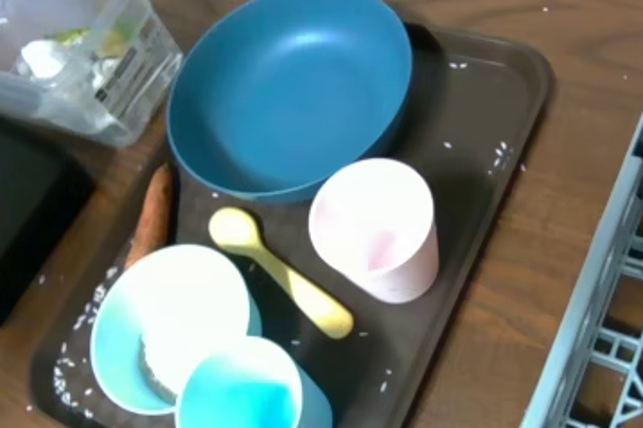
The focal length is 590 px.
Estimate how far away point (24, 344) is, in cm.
47.8
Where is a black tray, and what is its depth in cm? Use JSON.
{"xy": [480, 80], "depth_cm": 46.9}
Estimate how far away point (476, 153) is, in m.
0.445
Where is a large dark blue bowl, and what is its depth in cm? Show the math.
Pixel: (290, 92)
Edge pixels: (179, 163), (400, 22)
Apparent size = sqrt((400 - 179)^2 + (163 - 22)^2) = 262 px
True size: about 20.3 cm
Distance from the camera = focal length * true size / apparent size = 590 * 20.3 / 262 = 45.7 cm
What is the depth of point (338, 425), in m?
0.393
